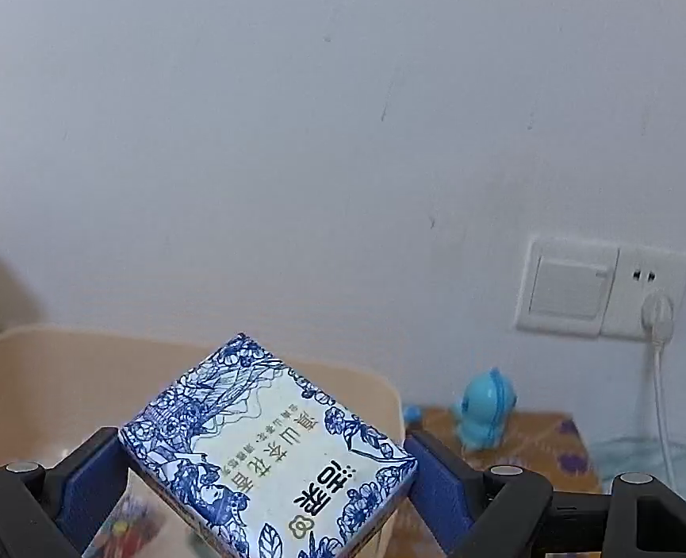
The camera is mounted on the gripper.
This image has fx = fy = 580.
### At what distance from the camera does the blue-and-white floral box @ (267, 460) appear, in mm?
The range from the camera to the blue-and-white floral box @ (267, 460) is 125 mm.

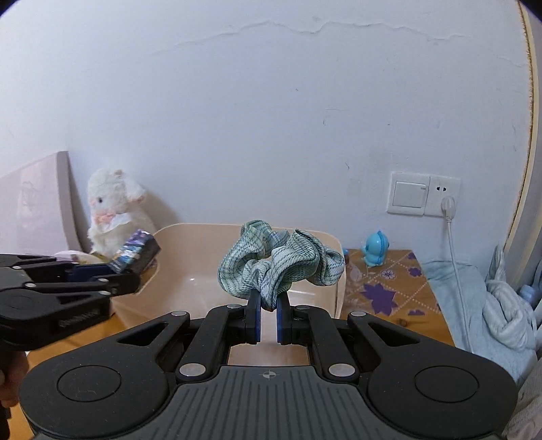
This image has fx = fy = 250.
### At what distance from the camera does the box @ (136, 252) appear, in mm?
The range from the camera to the box @ (136, 252) is 205 mm.

